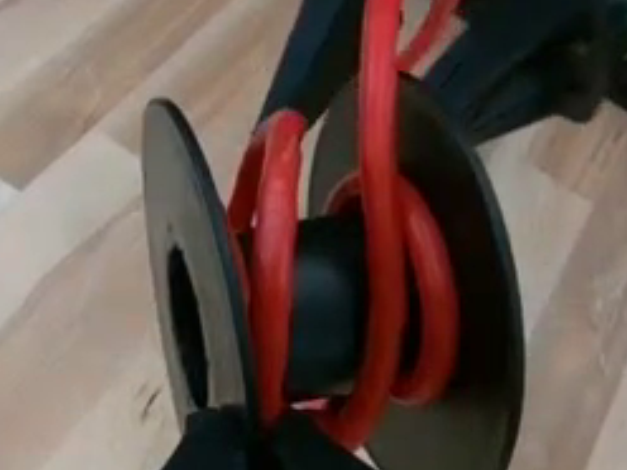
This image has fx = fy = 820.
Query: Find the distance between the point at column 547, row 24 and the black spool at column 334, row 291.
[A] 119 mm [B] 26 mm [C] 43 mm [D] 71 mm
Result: [A] 119 mm
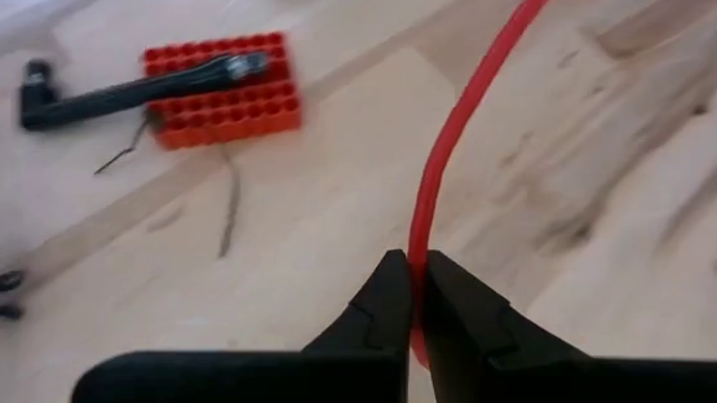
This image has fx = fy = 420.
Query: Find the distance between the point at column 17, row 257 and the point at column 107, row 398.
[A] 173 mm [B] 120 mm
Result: [A] 173 mm
